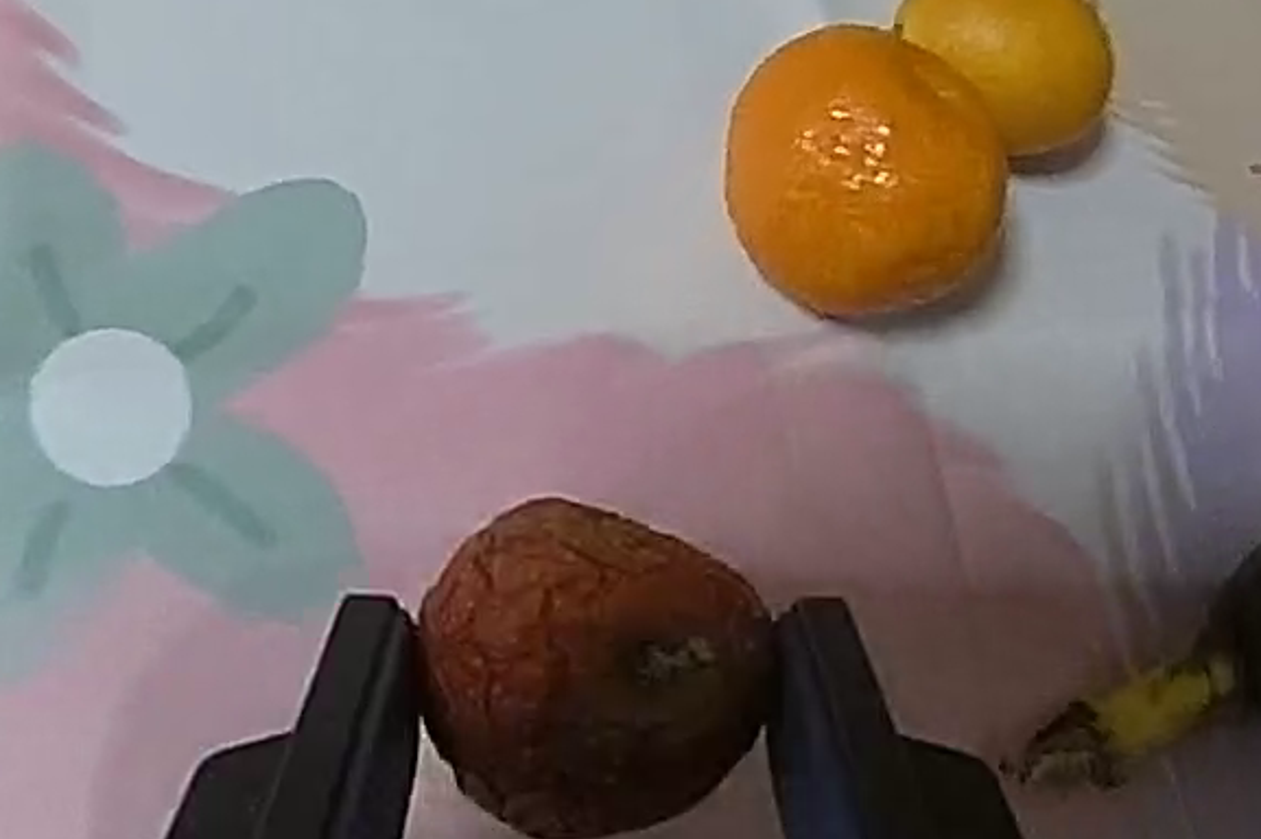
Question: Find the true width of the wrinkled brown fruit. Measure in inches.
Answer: 1.1

